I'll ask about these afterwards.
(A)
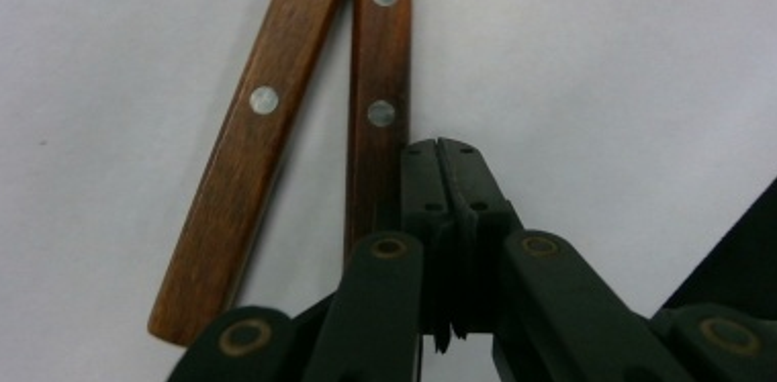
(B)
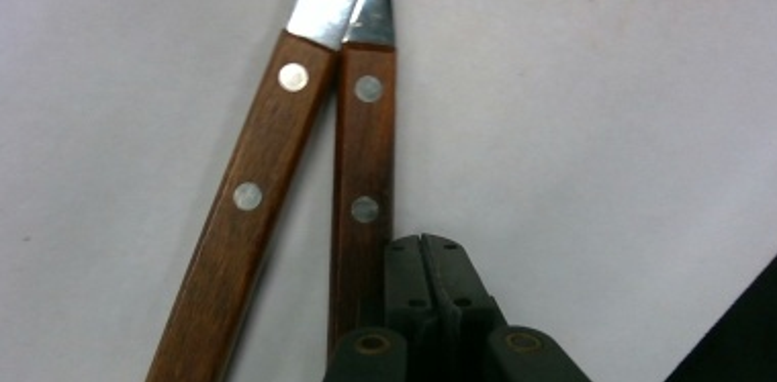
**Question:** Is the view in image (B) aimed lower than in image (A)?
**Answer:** No

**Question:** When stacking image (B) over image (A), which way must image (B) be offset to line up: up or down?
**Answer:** Up

